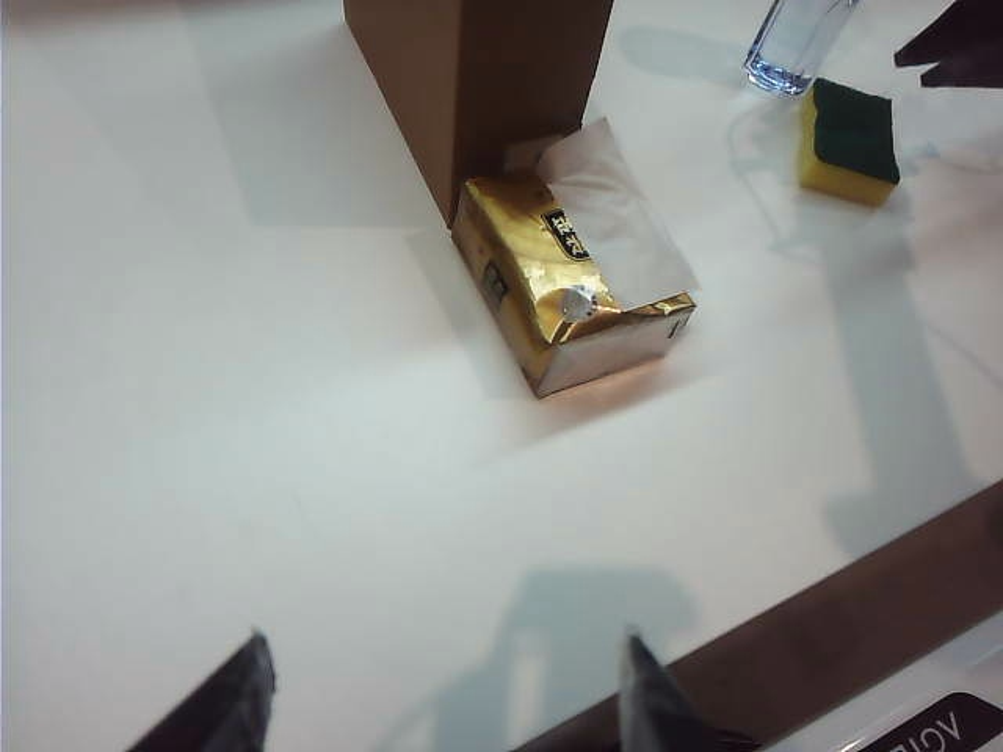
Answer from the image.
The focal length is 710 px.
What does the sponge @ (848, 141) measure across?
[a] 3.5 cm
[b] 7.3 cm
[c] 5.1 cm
b
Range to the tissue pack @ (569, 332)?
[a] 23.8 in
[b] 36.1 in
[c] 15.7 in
c
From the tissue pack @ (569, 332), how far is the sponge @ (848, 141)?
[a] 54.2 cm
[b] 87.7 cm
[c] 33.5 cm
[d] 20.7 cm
c
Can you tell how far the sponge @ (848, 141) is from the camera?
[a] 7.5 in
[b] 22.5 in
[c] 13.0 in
b
